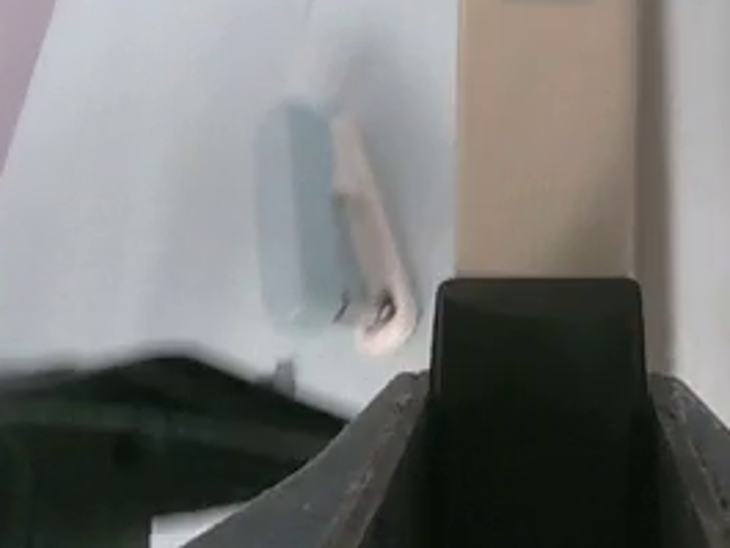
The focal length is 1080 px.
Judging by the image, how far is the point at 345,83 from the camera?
0.474 m

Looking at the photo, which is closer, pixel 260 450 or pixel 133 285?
pixel 260 450

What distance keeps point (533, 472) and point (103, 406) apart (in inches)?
4.10

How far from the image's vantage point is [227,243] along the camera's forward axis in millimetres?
524

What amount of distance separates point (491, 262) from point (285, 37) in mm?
405

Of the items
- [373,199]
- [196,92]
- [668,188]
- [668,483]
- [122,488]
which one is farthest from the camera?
[196,92]

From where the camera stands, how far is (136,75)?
2.017ft

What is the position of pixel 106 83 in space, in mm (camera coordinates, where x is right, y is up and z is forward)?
(-143, 107, 641)

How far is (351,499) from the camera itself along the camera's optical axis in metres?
0.101

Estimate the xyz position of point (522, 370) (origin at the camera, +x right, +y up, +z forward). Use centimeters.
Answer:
(1.8, -1.1, 12.3)

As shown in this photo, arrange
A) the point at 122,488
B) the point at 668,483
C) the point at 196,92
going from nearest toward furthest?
the point at 668,483, the point at 122,488, the point at 196,92

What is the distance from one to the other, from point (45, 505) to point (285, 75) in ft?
1.126

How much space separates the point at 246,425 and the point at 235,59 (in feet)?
1.169

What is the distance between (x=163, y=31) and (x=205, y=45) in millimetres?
43

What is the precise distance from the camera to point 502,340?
124 mm

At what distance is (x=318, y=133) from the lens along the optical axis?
17.23 inches

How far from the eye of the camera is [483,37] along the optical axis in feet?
0.437

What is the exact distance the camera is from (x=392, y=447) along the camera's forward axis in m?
0.116

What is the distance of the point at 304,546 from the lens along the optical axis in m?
0.090

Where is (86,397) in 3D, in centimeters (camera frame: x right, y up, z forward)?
(-4.9, -2.2, 20.2)

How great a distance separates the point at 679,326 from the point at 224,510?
17.3 centimetres

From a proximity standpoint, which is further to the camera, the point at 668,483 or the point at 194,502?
the point at 194,502

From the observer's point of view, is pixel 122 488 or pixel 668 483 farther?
pixel 122 488
